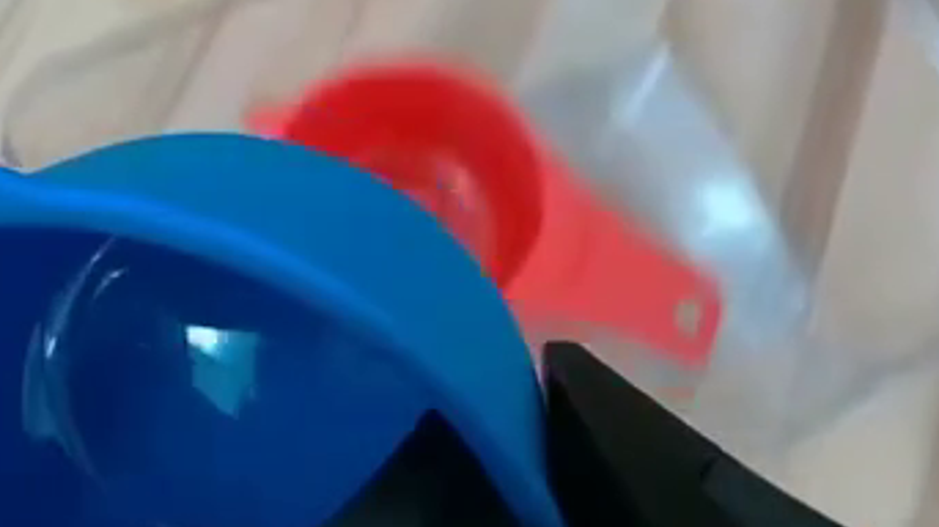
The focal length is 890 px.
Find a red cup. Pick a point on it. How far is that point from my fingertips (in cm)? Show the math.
Where the fingertips would meet: at (527, 387), depth ≈ 11.0 cm
Red cup: at (410, 116), depth ≈ 28.6 cm
Ahead = object depth − fingertip depth = 28.6 − 11.0 = 17.6 cm
Right of the fingertips ≈ -2.1 cm
Down from the fingertips ≈ -5.6 cm
Total distance = √(ahead² + right² + down²) = √(17.6² + (-2.1)² + (-5.6)²) = 18.6 cm
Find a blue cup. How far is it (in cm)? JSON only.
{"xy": [80, 363], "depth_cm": 12.4}
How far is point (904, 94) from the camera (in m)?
0.35
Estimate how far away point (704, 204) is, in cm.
32.7
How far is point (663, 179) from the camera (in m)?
0.33
